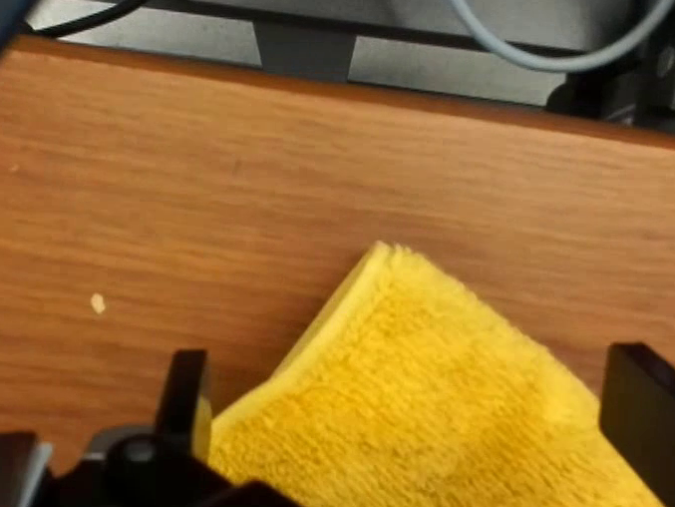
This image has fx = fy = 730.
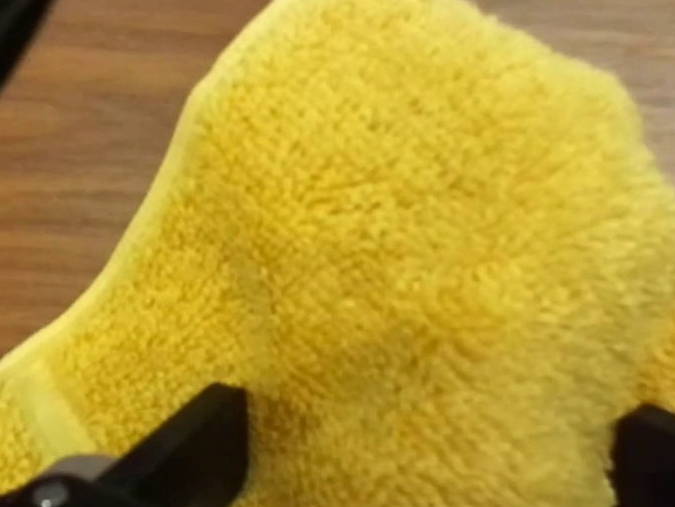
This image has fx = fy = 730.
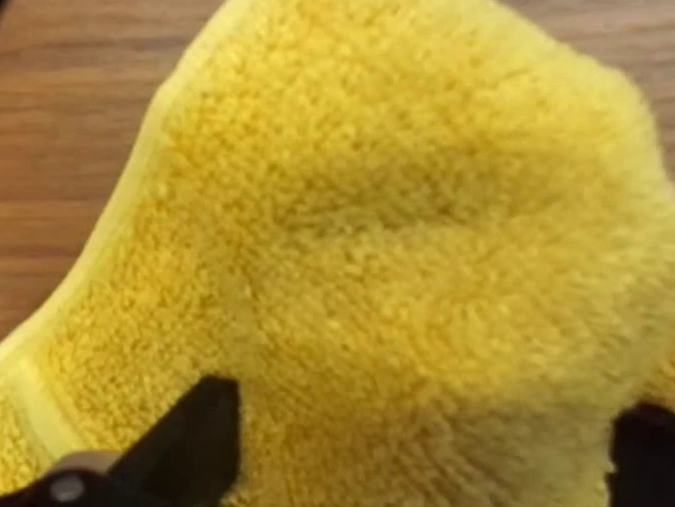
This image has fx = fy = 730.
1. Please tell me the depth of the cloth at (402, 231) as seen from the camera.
Roughly 14.2 centimetres.
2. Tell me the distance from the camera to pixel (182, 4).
Roughly 15.7 centimetres.
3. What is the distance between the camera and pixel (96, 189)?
Roughly 15.9 centimetres.
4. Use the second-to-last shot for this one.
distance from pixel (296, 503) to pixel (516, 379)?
Roughly 4.7 centimetres.
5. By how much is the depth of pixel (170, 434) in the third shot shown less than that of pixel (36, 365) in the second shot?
2.0 centimetres.
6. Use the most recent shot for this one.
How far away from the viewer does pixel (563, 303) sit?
Roughly 13.5 centimetres.
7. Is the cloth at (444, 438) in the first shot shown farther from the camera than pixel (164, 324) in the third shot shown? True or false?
True.
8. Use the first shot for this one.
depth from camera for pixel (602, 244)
Roughly 23.1 centimetres.
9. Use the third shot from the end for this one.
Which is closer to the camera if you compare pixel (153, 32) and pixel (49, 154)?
Pixel (49, 154).
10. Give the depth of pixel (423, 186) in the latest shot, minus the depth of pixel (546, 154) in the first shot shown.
-9.1 centimetres.
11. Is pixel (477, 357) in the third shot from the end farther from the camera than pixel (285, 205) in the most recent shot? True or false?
True.
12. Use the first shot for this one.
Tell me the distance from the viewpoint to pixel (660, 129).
Roughly 24.6 centimetres.
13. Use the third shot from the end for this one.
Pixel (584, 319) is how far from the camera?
Roughly 23.1 centimetres.
